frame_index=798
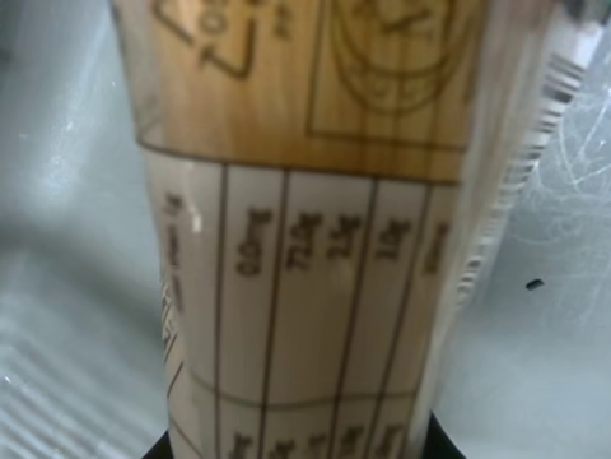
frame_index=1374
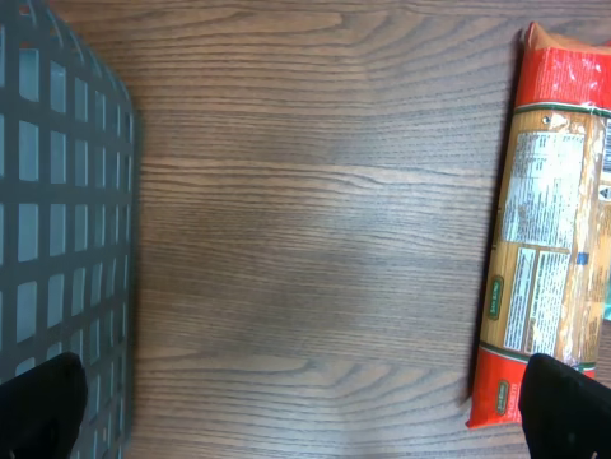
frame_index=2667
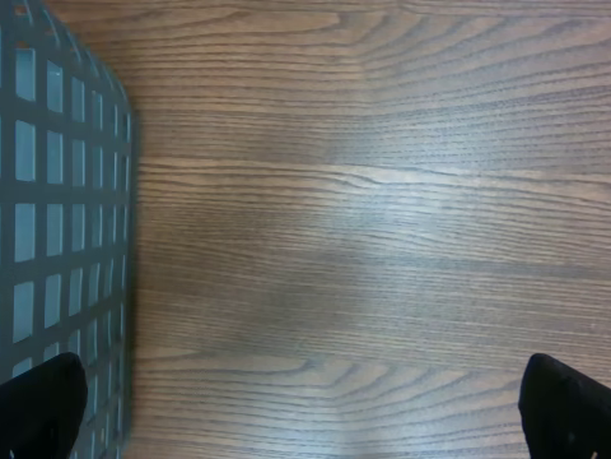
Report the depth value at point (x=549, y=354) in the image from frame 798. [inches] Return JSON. {"result_in": 4.9}
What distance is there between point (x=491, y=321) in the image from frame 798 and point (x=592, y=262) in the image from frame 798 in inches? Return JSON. {"result_in": 1.2}
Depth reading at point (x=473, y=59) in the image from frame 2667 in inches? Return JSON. {"result_in": 13.1}
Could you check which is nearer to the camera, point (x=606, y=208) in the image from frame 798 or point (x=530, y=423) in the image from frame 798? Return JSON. {"result": "point (x=606, y=208) in the image from frame 798"}
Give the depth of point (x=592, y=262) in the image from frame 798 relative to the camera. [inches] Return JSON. {"result_in": 4.5}
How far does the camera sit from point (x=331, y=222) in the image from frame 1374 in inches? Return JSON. {"result_in": 13.4}
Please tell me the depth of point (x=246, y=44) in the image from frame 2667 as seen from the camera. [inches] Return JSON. {"result_in": 13.5}
